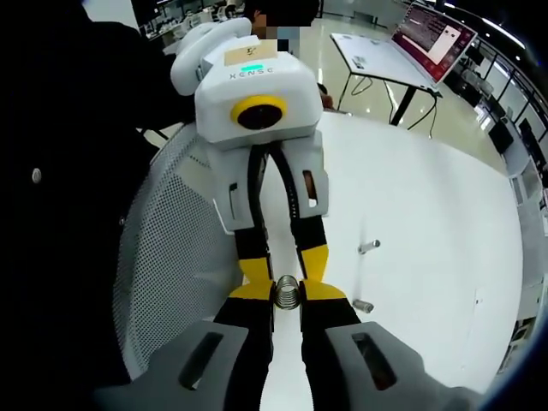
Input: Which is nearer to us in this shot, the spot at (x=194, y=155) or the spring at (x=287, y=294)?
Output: spring at (x=287, y=294)
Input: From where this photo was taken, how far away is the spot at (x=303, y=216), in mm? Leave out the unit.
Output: 128
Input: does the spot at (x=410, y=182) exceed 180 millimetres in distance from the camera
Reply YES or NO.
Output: YES
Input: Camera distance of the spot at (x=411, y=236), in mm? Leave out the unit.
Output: 284
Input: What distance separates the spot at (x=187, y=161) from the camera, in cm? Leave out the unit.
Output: 21.8
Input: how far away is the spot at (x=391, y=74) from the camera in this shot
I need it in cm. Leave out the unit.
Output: 28.9
